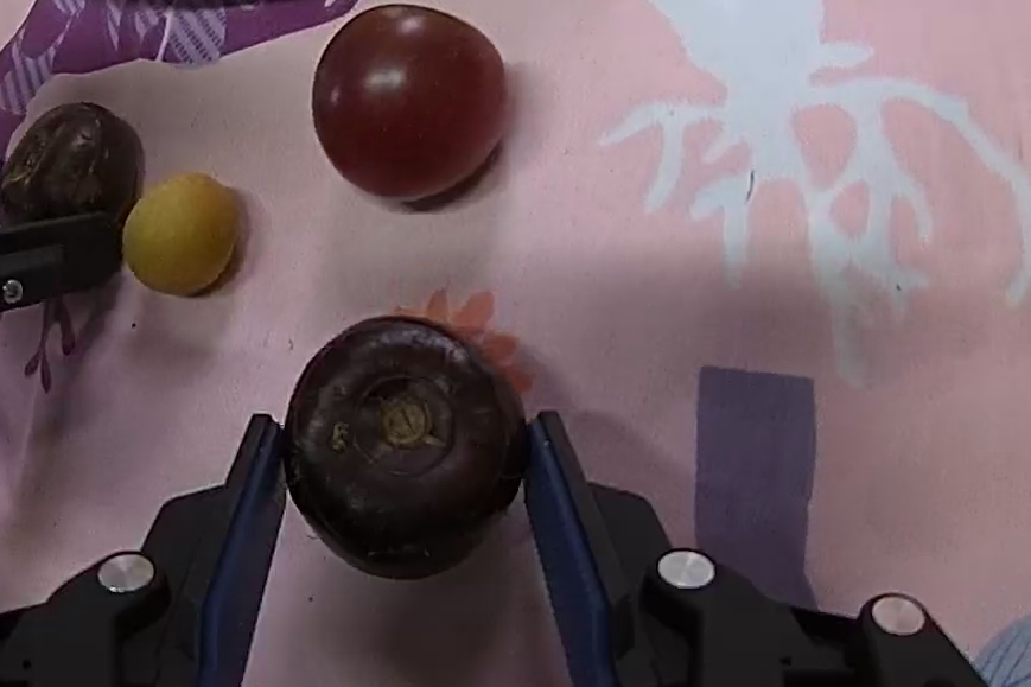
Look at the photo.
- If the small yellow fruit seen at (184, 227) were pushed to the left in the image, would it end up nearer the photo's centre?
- no
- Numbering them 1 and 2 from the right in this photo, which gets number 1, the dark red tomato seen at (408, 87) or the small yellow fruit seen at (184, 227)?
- the dark red tomato
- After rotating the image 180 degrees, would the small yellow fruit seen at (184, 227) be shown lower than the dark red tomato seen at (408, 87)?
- no
